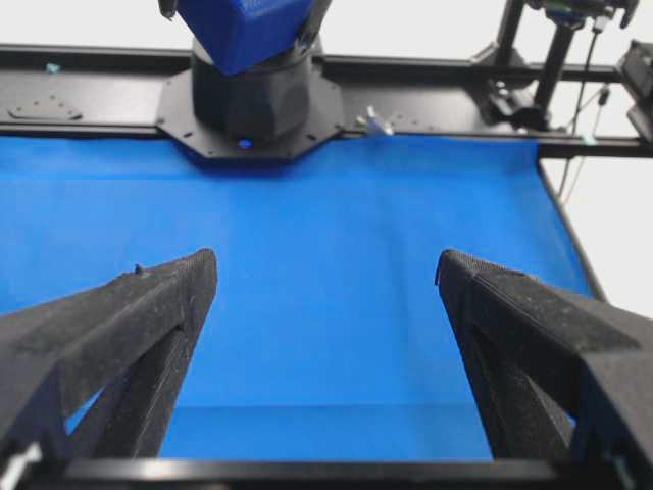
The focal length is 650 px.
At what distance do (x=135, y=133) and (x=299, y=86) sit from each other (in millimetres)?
181

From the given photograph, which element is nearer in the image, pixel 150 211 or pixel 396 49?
pixel 150 211

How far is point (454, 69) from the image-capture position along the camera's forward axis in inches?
33.21

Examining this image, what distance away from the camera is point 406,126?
761 mm

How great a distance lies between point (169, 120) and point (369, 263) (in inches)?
10.62

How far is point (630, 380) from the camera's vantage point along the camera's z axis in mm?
88

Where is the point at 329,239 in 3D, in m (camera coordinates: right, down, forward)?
(0.012, -0.001, 0.614)

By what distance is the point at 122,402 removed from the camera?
0.430 feet

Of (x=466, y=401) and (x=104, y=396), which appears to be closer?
(x=104, y=396)

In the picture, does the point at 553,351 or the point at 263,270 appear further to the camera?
the point at 263,270

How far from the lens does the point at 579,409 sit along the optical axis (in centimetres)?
9.0

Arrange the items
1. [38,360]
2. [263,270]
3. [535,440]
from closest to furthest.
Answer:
[38,360] < [535,440] < [263,270]

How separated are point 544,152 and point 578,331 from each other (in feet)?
2.219

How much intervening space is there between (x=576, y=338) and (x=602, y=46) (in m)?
0.962

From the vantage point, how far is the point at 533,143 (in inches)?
27.64

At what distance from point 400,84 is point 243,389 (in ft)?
1.602

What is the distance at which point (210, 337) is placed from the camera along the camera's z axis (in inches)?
20.65

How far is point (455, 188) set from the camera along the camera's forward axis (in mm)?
680

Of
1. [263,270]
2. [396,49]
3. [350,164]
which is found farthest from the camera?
[396,49]

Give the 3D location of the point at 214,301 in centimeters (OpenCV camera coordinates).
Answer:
(-8.6, 5.2, 55.2)

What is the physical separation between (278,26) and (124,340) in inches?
20.58

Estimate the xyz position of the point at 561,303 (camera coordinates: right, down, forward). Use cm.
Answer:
(4.3, 1.1, 11.4)

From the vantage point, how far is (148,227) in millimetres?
610
